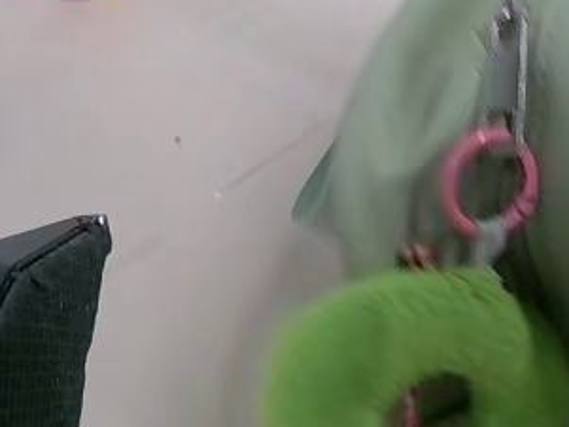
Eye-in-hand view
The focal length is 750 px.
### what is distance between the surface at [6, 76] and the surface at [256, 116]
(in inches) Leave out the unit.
7.5

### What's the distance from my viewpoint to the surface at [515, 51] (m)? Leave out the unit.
0.156

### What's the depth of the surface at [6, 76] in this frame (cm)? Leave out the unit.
51.1

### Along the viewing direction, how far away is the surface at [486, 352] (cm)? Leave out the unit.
13.4

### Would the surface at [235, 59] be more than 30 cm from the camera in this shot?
yep

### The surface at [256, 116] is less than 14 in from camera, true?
nope

